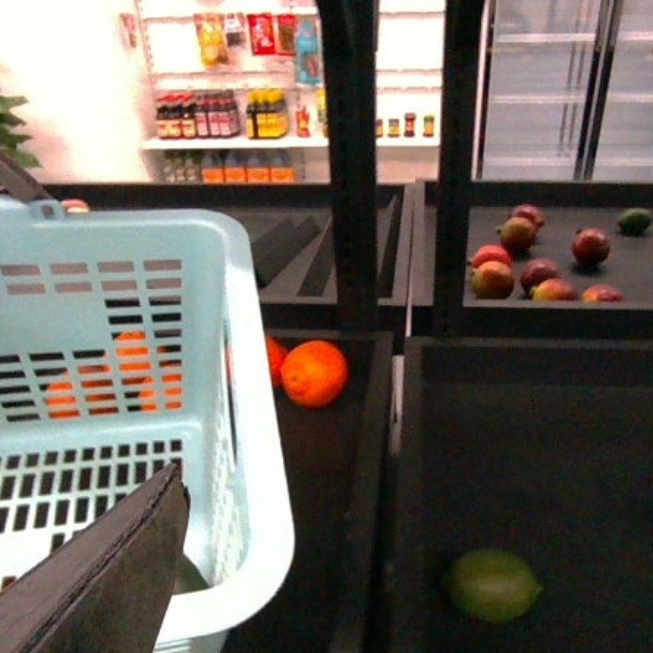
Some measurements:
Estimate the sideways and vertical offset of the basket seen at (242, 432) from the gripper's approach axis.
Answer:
Left 65 mm, down 98 mm.
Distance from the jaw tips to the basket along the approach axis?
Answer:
138 mm.
